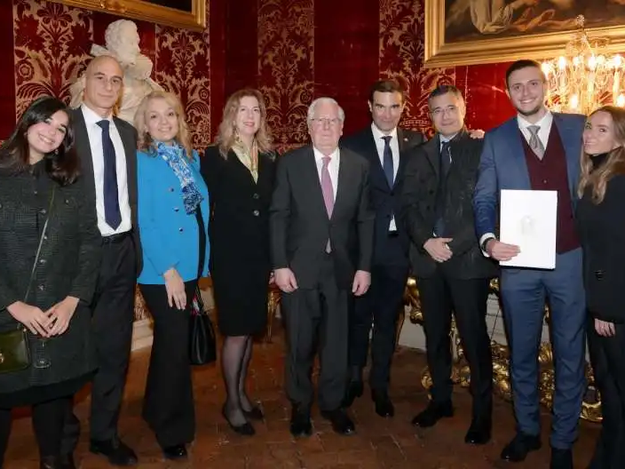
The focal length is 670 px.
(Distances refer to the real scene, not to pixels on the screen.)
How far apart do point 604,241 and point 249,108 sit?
1.84m

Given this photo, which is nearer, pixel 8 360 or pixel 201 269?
pixel 8 360

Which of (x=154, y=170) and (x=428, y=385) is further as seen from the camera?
(x=428, y=385)

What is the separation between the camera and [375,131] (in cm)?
410

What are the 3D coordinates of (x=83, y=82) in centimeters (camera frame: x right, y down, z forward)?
(-167, -111, 484)

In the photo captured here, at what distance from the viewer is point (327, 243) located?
11.8 ft

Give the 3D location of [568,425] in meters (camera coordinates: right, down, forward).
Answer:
(1.23, 0.92, 3.26)

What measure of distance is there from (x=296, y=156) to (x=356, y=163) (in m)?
0.34

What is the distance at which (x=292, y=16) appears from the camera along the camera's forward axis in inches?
250

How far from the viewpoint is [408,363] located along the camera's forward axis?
5.19m

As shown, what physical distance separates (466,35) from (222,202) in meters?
2.83

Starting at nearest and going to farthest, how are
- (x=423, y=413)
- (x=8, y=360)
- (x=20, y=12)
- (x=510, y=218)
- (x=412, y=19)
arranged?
(x=8, y=360), (x=510, y=218), (x=423, y=413), (x=20, y=12), (x=412, y=19)

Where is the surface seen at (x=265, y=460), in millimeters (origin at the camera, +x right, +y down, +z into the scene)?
(-246, 1171, 3471)

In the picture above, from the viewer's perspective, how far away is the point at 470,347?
3.64 meters

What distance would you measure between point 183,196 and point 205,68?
326 cm

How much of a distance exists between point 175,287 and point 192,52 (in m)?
3.45

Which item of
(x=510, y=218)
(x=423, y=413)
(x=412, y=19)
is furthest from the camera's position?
(x=412, y=19)

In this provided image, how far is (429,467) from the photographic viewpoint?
341 cm

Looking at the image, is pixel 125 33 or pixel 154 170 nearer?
pixel 154 170

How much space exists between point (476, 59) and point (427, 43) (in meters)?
0.45

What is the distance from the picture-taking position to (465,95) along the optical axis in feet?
17.8

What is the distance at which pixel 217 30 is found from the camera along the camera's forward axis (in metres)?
6.37

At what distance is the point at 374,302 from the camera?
13.7ft
